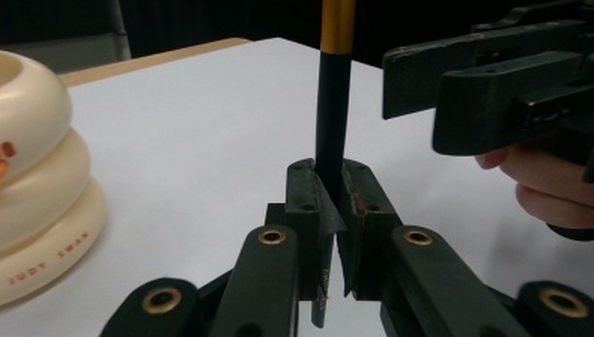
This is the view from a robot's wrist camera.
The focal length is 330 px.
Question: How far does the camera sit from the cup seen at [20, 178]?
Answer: 5.4 inches

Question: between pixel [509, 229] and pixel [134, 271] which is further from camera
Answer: pixel [509, 229]

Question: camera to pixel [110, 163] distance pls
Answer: 10.2 inches

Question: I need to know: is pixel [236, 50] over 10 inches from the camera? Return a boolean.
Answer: true

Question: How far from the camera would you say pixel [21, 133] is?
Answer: 5.0 inches

